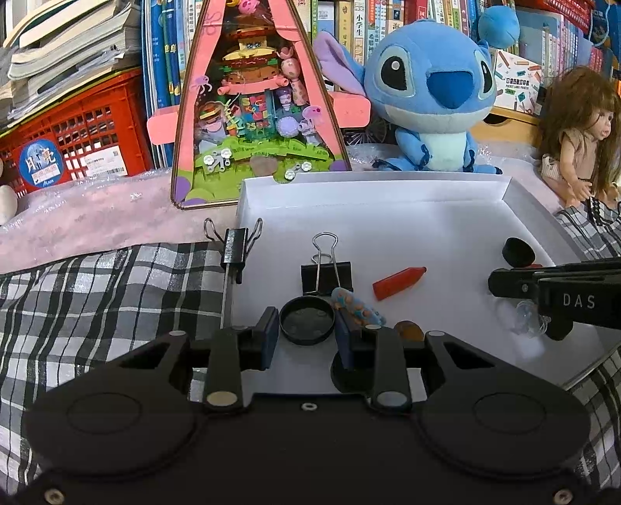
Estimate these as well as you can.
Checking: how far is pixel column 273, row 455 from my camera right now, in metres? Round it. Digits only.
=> 0.04
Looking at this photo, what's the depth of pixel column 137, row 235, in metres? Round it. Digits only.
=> 0.24
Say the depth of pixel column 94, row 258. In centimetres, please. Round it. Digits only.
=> 20
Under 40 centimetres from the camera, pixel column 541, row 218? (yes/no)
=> yes
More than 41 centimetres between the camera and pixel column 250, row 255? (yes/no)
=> no
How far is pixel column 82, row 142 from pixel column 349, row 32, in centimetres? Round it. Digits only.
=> 38
